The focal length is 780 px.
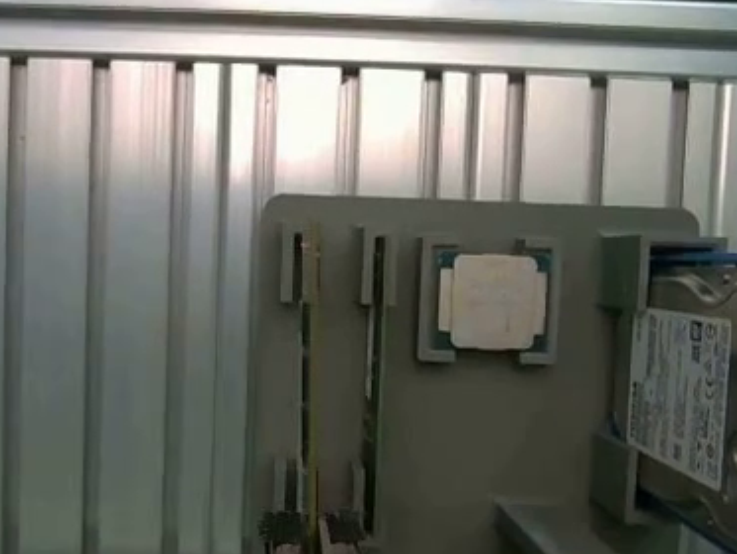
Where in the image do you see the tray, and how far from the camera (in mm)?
[469, 463], 379 mm

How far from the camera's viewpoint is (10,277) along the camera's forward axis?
0.360m

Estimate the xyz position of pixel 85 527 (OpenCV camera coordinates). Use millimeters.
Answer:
(-139, 123, 365)

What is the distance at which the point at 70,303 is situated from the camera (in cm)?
36.3

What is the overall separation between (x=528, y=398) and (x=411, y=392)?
0.184ft

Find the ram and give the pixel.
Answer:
(311, 404)

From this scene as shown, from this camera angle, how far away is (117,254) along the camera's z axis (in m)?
0.366

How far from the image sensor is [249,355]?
1.226 ft

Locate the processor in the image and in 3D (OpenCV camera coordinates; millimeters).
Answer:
(494, 299), at (57, 11, 366)

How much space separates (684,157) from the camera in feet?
1.309

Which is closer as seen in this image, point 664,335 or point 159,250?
point 664,335

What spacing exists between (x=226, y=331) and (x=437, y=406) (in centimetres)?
10.7

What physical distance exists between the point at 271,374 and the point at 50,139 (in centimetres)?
15.6

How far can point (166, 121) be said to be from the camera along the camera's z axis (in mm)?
368

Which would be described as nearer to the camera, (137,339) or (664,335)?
(664,335)

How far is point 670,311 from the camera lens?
1.097 feet

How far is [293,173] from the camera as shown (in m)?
0.375

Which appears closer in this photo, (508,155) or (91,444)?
(91,444)

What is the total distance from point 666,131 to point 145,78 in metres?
0.254

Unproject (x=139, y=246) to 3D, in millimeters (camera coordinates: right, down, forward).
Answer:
(-111, -15, 367)
